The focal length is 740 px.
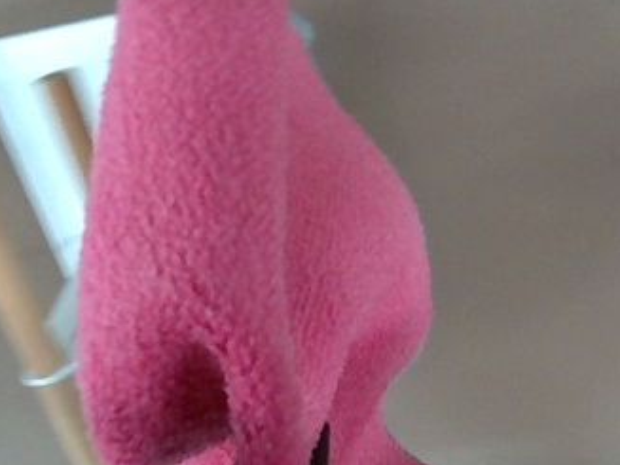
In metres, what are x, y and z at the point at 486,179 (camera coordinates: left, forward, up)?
(-0.102, 0.419, 0.031)

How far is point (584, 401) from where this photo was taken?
0.510m

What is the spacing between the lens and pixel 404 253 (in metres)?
0.164

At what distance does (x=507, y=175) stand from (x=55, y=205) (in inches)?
10.10

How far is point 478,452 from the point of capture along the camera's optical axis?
533 mm

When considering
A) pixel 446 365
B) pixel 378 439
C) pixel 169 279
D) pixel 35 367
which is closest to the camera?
pixel 169 279

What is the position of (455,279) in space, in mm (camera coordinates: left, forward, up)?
(-91, 456, -29)

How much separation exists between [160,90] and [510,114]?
309mm

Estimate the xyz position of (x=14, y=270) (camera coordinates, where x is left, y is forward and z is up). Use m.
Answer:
(0.117, 0.294, -0.015)

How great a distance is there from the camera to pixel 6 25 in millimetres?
371

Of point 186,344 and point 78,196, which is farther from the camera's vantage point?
point 78,196

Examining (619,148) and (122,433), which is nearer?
(122,433)

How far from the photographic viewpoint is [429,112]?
1.306ft

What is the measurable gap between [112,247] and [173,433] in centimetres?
3.6

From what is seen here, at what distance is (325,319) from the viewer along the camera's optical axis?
0.481 ft

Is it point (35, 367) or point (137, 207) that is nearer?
point (137, 207)

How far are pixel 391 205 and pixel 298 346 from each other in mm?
40

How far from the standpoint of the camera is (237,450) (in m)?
0.124

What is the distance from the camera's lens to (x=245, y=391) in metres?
0.120

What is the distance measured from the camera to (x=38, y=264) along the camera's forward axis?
44.7 cm

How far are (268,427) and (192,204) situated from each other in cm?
3.8

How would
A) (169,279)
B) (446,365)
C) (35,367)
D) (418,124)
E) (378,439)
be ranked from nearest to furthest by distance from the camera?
(169,279)
(378,439)
(35,367)
(418,124)
(446,365)

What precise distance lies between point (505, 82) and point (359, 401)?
0.265 m
